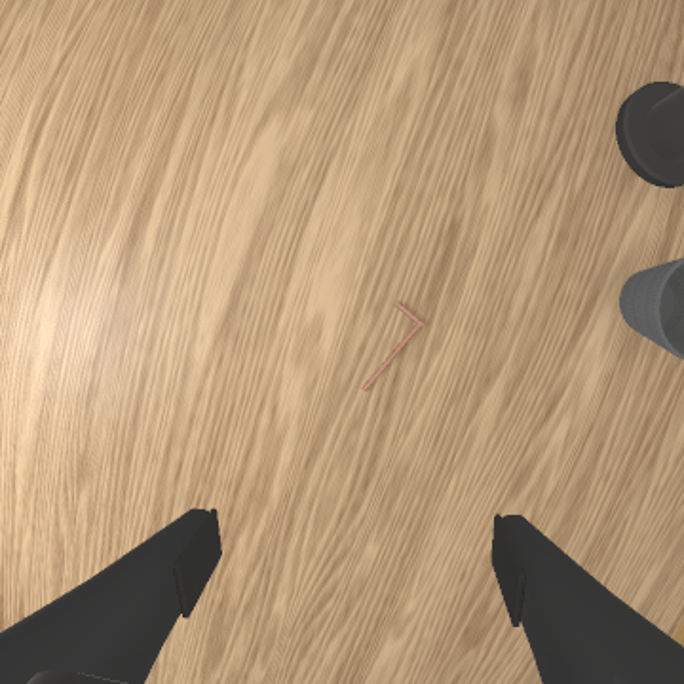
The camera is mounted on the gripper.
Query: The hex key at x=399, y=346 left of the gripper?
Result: No
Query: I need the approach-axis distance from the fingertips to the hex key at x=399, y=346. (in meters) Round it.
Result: 0.29 m
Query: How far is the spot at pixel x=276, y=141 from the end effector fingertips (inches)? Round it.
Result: 14 in
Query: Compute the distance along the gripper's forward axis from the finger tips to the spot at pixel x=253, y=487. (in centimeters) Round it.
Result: 29 cm
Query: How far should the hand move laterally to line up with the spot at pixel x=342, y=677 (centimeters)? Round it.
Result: Left 4 cm
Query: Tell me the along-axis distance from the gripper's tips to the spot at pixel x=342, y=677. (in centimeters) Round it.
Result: 29 cm
